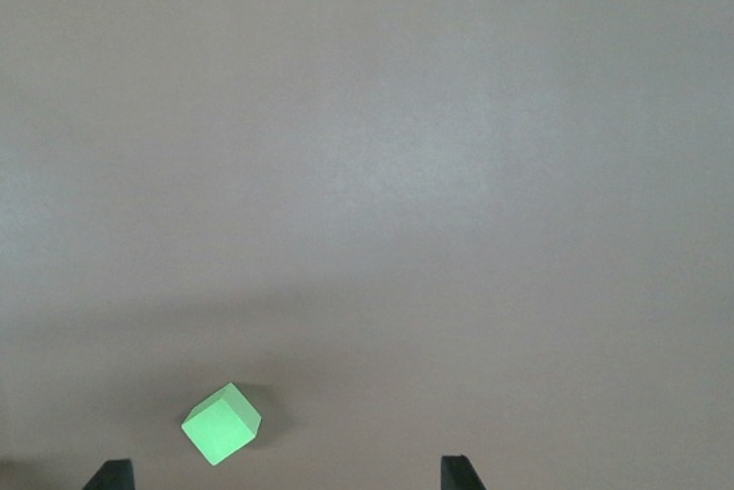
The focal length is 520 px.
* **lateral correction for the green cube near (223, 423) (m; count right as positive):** -0.097
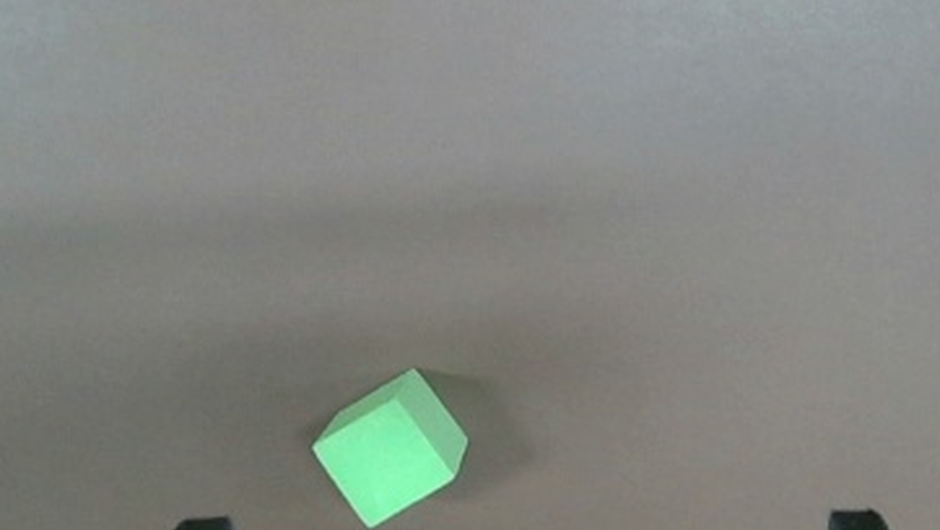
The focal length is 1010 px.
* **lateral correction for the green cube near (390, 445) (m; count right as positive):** -0.107
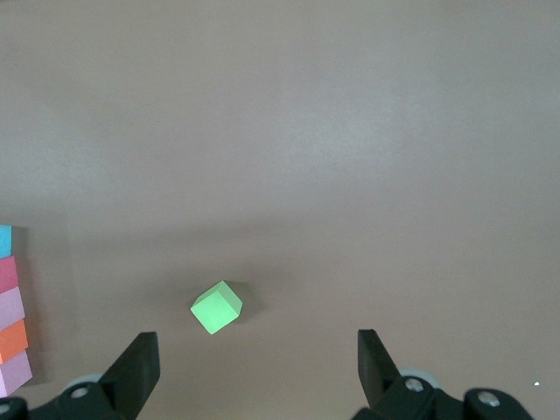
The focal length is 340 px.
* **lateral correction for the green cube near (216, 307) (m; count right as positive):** -0.097
